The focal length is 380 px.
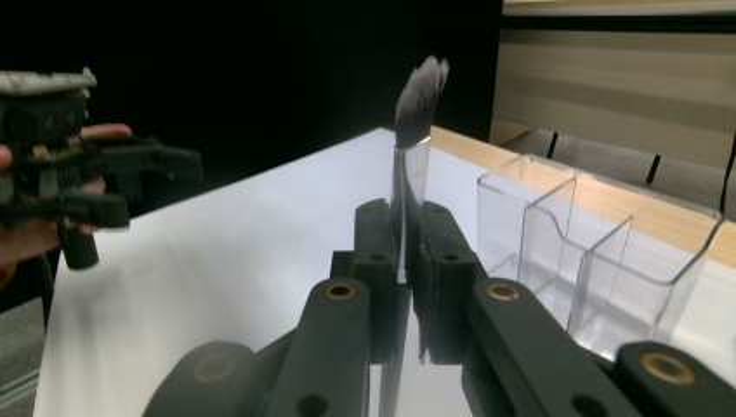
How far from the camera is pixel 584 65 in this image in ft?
4.346

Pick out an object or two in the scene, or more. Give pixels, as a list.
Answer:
- makeup brush (419, 96)

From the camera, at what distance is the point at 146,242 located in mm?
454

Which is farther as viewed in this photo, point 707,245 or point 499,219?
point 499,219

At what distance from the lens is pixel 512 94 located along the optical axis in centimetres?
159.8

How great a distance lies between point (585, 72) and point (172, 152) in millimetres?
1443

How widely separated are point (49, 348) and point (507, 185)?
413 mm

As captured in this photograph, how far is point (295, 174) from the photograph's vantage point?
55.4 centimetres

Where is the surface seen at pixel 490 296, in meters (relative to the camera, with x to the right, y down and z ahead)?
(0.023, 0.016, 0.069)

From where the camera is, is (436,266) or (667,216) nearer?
(436,266)

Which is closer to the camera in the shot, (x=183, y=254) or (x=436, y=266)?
(x=436, y=266)

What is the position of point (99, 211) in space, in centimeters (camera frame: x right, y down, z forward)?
(-17.0, 0.2, 23.7)

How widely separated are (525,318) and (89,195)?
0.911 ft

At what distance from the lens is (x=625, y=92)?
1258mm

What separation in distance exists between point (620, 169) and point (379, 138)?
1534 mm

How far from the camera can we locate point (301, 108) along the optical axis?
92.8 cm

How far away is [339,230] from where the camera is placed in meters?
0.419

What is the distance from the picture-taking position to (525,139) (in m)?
2.029
